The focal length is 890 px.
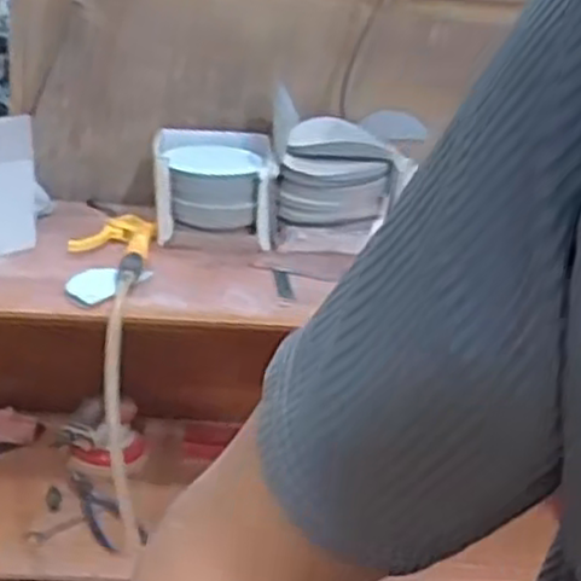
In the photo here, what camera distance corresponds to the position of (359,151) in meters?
1.07

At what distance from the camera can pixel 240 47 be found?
3.733ft

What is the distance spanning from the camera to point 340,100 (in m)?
1.23

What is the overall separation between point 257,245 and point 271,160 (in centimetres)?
10.0

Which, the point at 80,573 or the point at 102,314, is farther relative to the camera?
the point at 80,573

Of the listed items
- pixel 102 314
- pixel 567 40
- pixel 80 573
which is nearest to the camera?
pixel 567 40

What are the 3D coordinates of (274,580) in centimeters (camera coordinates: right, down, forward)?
(-0.5, 9.8, 29.5)

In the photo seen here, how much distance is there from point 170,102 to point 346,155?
0.25 meters

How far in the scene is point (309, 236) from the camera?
104.4cm

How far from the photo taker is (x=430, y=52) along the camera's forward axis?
3.876 ft

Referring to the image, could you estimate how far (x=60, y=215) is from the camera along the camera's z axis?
42.86 inches

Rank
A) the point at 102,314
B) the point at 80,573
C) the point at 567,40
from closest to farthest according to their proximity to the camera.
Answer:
1. the point at 567,40
2. the point at 102,314
3. the point at 80,573

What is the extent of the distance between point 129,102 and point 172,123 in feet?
0.20

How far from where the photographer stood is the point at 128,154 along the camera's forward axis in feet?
3.82

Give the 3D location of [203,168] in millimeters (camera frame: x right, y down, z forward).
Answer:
(-102, -135, 1031)

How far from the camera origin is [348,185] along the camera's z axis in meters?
1.05

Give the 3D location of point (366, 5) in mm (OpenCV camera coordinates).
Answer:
(78, -318, 1090)

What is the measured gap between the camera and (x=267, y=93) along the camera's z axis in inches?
46.31

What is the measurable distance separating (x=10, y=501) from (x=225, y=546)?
0.84 m

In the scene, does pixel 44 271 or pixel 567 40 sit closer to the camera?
pixel 567 40

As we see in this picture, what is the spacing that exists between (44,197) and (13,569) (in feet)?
1.49

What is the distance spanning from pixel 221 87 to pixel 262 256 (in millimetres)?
256
